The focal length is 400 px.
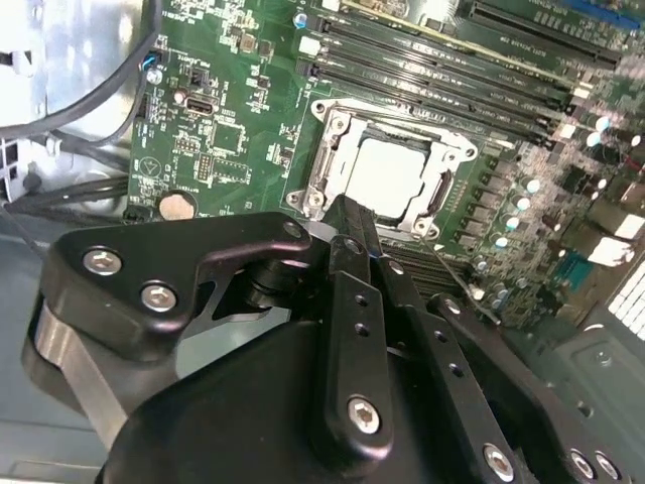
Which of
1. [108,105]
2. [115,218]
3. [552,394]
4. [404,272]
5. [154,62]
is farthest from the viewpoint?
[115,218]

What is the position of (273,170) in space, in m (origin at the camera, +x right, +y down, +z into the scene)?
(-0.028, -0.041, 0.238)

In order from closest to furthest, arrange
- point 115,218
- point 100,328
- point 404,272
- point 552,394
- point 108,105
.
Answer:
point 100,328 → point 552,394 → point 404,272 → point 108,105 → point 115,218

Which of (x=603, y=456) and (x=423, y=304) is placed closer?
(x=603, y=456)

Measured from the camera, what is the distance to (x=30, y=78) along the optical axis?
0.134m

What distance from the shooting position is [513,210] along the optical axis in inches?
10.28

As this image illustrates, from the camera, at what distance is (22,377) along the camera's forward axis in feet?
0.545

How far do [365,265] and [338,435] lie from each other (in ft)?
0.214

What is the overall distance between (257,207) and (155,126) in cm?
7.3

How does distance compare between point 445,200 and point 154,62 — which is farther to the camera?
point 445,200

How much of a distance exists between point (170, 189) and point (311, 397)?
199 mm

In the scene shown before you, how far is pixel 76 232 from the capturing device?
0.247ft

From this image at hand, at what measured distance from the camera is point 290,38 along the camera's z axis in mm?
205

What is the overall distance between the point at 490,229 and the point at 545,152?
58mm

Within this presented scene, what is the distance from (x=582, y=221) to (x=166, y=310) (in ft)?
0.919

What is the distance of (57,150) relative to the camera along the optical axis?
234mm

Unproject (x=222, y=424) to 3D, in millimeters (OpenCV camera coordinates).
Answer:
(-15, 28, 60)

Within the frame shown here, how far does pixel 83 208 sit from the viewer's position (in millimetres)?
257

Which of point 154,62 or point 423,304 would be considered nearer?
point 423,304

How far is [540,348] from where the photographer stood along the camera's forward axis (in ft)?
0.883

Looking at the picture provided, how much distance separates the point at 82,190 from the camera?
24.2 cm

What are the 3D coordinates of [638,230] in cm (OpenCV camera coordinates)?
(19.5, -0.5, 24.2)

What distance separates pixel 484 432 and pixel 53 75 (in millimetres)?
261
